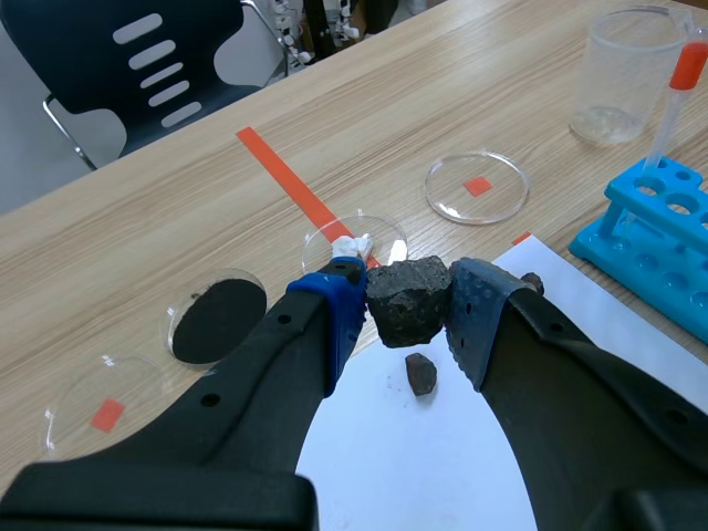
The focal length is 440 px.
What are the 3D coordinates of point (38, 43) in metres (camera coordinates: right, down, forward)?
(-0.587, -0.423, 0.792)

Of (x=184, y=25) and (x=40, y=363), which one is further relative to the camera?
(x=184, y=25)

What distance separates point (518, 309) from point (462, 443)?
198 millimetres

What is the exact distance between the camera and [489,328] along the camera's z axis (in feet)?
0.374

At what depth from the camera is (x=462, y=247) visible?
363 millimetres

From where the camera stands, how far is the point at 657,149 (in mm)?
268

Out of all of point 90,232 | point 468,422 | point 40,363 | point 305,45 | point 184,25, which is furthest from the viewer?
point 305,45

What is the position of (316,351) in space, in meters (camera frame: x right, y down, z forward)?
(-0.011, 0.020, 0.112)

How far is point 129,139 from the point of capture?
3.463 ft

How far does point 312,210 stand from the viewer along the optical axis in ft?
1.359

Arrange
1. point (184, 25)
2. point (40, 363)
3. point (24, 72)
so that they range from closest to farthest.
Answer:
point (40, 363) < point (24, 72) < point (184, 25)

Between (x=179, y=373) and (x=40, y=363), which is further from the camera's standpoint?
(x=40, y=363)

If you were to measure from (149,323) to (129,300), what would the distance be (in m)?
0.037

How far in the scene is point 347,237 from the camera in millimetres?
367

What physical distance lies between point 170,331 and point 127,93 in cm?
85.5

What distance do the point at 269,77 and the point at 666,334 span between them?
194.3cm

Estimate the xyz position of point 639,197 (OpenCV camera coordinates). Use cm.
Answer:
(17.9, -4.8, 27.3)

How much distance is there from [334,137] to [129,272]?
25.0cm

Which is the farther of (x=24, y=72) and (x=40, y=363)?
(x=24, y=72)

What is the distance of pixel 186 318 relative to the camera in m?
0.359

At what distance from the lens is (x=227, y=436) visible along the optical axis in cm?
6.9

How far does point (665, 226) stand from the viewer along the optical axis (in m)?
0.264

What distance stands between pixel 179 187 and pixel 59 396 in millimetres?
232
